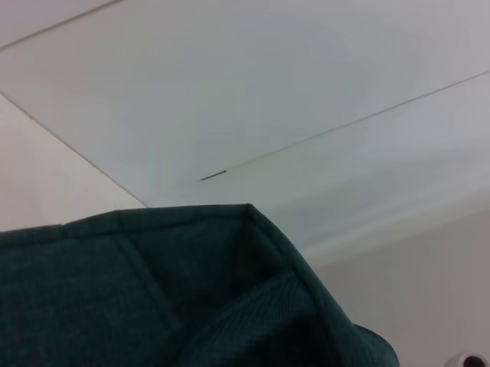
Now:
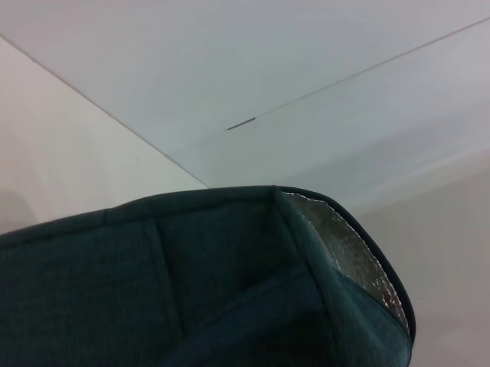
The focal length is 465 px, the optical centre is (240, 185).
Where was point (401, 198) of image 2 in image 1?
[363, 249]
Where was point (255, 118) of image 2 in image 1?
[226, 170]
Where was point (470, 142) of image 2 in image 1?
[422, 198]
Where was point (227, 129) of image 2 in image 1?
[200, 180]
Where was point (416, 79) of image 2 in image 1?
[368, 142]
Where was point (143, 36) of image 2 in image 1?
[129, 100]
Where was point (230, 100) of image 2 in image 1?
[203, 155]
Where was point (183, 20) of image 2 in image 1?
[164, 88]
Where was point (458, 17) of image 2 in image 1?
[400, 92]
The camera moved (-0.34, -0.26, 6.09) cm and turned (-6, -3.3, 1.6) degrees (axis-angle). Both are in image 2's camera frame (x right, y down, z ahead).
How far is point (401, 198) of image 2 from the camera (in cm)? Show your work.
Match in image 1: (363, 249)
Lens distortion: small
Corrected for the turn = (363, 249) rotated by (6, 3.3, -1.6) degrees = (392, 197)
Shift in x = 392 - 401 = -9 px, too small to triangulate
Depth ≈ 137.9 cm
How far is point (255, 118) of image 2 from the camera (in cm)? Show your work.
Match in image 1: (226, 170)
Lens distortion: small
Corrected for the turn = (226, 170) rotated by (6, 3.3, -1.6) degrees = (252, 121)
Shift in x = 252 - 255 = -3 px, too small to triangulate
Depth ≈ 64.2 cm
